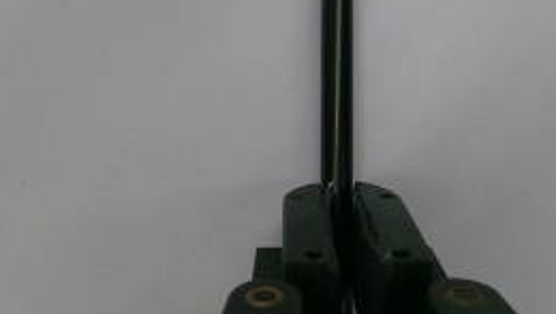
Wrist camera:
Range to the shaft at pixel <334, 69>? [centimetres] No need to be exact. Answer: 11 centimetres
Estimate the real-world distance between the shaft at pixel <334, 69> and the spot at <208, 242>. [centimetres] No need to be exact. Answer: 5 centimetres
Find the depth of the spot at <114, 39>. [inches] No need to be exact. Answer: 5 inches
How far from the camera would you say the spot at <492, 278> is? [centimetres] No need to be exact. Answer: 11 centimetres
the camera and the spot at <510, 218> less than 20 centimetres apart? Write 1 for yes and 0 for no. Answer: 1
